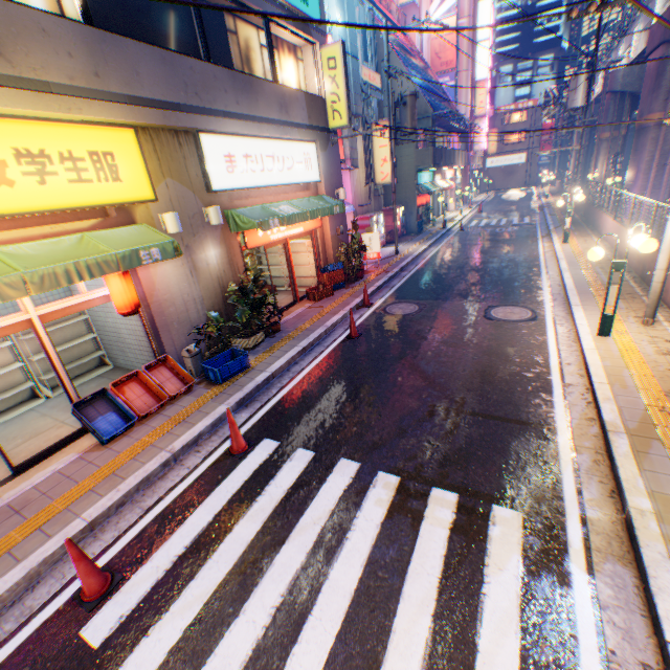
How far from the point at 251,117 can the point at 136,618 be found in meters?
10.6

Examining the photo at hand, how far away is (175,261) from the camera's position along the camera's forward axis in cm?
780

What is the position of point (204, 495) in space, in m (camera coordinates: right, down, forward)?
(-1.95, 2.41, 5.02)

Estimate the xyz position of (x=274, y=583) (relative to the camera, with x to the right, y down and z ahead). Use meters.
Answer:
(-0.67, 2.79, 3.76)

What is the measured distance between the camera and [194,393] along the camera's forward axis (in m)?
7.42

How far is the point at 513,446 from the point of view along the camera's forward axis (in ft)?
16.9

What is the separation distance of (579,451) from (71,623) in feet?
22.0

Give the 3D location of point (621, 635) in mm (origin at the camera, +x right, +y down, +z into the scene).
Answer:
(2546, 2676, 2979)

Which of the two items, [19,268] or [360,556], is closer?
[360,556]

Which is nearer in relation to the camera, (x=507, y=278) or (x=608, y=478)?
(x=608, y=478)

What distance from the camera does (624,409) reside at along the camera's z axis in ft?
17.3

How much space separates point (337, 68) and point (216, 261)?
854 cm

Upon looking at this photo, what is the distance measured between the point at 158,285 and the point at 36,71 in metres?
3.81

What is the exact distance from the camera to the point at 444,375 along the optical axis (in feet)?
23.7

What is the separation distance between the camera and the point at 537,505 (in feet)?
13.9

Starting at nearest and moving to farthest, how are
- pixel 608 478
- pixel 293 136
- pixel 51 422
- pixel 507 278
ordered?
1. pixel 608 478
2. pixel 51 422
3. pixel 293 136
4. pixel 507 278

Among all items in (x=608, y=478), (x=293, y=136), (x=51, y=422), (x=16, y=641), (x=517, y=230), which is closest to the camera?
(x=16, y=641)

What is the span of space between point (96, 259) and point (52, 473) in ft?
11.9

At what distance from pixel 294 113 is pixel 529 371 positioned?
33.6 feet

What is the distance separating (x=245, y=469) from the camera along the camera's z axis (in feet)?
17.7

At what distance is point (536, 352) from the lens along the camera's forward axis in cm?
761

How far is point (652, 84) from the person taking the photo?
636 inches

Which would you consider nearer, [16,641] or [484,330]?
[16,641]
